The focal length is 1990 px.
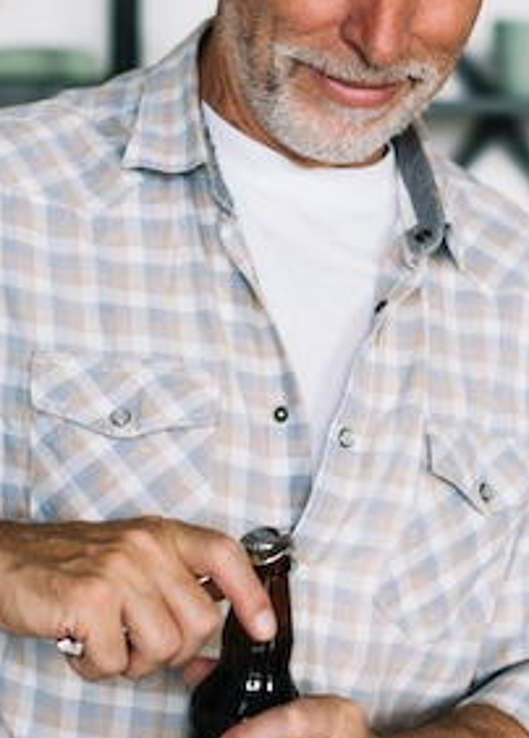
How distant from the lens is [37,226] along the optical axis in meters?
1.49

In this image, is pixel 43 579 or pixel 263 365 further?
pixel 263 365

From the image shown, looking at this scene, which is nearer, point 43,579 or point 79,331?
point 43,579

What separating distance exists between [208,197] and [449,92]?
71.9 inches

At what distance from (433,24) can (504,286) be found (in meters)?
0.27

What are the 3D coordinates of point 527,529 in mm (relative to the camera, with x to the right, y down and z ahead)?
(211, 129, 1615)

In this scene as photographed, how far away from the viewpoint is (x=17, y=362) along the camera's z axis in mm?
1468

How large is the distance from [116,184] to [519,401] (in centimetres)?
37

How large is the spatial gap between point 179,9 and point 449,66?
5.97 ft

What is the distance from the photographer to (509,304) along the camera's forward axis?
1.63m

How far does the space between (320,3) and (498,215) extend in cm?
31

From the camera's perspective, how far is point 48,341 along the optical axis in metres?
1.47

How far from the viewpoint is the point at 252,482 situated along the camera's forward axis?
58.1 inches

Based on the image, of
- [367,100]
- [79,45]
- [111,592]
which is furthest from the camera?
[79,45]

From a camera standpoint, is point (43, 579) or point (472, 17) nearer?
point (43, 579)

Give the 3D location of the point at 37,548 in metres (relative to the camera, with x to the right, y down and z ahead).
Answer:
(-0.14, 0.11, 1.20)

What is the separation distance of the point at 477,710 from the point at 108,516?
32 centimetres

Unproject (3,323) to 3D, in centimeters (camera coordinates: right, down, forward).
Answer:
(-19, -3, 147)

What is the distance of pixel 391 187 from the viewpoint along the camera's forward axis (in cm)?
164

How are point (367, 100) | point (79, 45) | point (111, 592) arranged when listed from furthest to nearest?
1. point (79, 45)
2. point (367, 100)
3. point (111, 592)

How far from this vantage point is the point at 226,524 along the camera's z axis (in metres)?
1.47

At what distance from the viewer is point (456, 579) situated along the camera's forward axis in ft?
5.09

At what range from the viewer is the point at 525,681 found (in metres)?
1.55
